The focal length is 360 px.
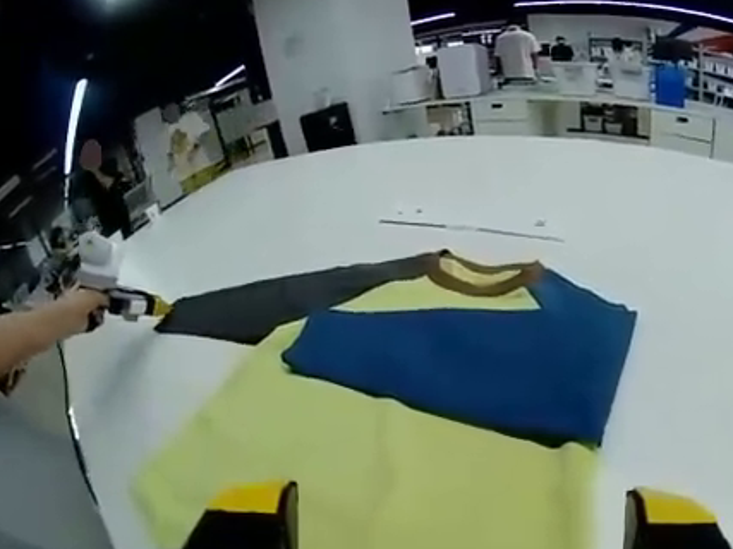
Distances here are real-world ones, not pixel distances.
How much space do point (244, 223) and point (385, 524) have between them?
0.767 m

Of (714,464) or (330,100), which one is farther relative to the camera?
(330,100)

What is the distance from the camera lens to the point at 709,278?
258mm

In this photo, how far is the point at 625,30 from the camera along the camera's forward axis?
3.634 metres

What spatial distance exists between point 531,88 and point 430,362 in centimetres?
273.6

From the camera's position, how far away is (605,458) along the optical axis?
6.54 inches

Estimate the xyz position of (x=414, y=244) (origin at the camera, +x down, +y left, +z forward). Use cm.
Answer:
(-4.1, -6.4, 48.5)

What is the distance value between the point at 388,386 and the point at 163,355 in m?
0.353

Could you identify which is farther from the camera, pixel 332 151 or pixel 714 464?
pixel 332 151

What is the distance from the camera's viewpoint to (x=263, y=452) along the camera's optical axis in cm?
26.1

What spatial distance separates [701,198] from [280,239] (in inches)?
29.60

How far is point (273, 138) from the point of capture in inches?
143.26

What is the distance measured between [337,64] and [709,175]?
2883mm

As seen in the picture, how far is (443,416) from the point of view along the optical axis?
0.238 m

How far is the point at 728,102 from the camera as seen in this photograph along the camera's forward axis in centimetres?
294.6

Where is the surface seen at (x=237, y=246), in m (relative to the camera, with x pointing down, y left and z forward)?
(-0.062, 0.265, 0.709)

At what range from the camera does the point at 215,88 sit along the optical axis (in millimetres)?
5129

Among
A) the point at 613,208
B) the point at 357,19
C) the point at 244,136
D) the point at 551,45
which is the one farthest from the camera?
the point at 244,136

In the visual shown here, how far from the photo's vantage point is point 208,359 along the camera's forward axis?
0.398m

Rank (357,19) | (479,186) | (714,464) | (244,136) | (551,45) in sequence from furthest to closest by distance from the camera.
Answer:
(244,136) > (551,45) > (357,19) > (479,186) > (714,464)

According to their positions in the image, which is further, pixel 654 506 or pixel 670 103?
pixel 670 103

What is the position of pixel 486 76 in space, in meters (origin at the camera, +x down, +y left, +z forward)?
(-1.497, -0.786, 2.287)

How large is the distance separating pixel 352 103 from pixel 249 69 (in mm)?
1629
